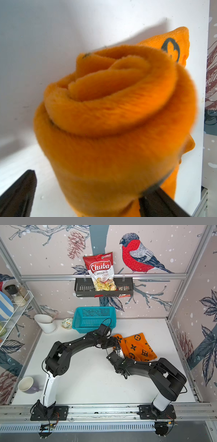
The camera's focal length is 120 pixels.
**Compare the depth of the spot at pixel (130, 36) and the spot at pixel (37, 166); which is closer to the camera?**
spot at pixel (37, 166)

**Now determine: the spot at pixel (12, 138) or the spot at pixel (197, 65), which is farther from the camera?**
spot at pixel (197, 65)

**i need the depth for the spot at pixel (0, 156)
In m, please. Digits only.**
0.089

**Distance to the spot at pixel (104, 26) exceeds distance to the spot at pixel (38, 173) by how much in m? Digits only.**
0.038

